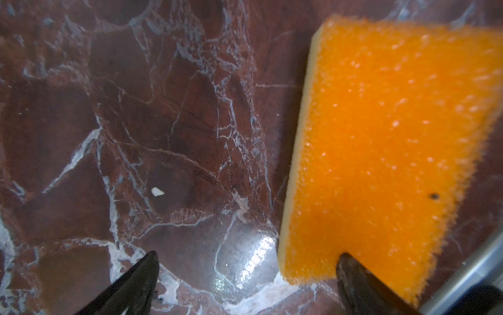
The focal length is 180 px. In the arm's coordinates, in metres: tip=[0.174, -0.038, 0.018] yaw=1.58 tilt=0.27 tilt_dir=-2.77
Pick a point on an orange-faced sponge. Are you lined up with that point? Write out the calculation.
Orange-faced sponge: pixel (400, 106)
Where the gripper would land: (245, 240)
Error right in the image ≈ 0.066 m
Error up in the image ≈ 0.073 m
Image right, in the arm's axes = (cos(yaw), sin(yaw)) = (cos(1.58), sin(1.58)) = (-0.009, 1.000)
Image up, in the arm's axes = (-sin(yaw), cos(yaw)) = (-1.000, -0.009)
Move = error right × image right + error up × image up = 0.066 × (-0.009, 1.000) + 0.073 × (-1.000, -0.009) = (-0.074, 0.065) m
Goal = tip + move = (0.174, -0.038) + (-0.074, 0.065) = (0.100, 0.027) m
Distance to move = √((-0.074)² + 0.065²) = 0.098 m
Lined up (within 0.02 m)? 0.098 ≥ 0.02, so no
